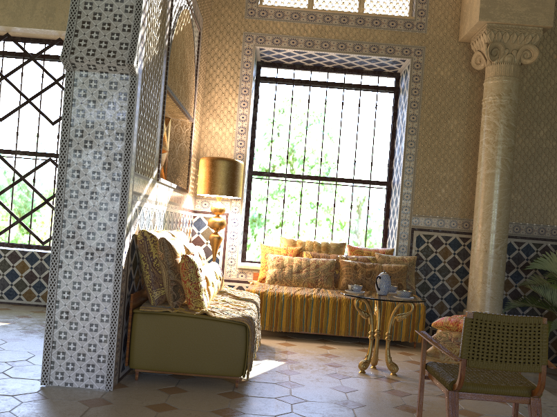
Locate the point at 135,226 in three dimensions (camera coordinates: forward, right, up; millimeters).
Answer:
(6549, -1527, -190)

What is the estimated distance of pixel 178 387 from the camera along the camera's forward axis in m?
6.26

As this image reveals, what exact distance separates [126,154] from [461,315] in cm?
557

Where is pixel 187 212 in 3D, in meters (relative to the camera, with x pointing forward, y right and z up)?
(10.17, -1.51, -0.07)

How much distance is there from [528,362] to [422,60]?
299 inches

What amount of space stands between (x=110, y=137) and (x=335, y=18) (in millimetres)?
6375

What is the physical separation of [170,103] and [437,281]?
5726 mm

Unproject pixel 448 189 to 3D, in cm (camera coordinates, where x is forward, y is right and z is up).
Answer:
(1101, 305, 34)

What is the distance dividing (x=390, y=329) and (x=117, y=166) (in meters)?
3.93

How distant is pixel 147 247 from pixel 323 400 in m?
2.45

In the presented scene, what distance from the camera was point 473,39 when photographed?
10.8 meters

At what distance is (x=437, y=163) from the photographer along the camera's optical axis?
1103 centimetres

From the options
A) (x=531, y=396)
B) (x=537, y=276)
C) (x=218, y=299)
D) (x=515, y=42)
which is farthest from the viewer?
(x=537, y=276)

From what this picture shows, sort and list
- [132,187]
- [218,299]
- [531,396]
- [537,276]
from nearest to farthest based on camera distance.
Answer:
[531,396], [132,187], [218,299], [537,276]

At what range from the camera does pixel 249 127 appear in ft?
37.1

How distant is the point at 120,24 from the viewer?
19.7 ft

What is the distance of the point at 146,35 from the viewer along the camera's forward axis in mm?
6409

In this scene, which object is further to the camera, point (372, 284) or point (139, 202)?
point (372, 284)

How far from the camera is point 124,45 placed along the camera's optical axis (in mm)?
5944

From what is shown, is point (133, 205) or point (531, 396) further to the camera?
point (133, 205)

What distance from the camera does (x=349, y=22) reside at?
11118 mm

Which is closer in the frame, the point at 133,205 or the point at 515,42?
the point at 133,205

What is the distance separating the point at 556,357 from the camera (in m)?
10.9
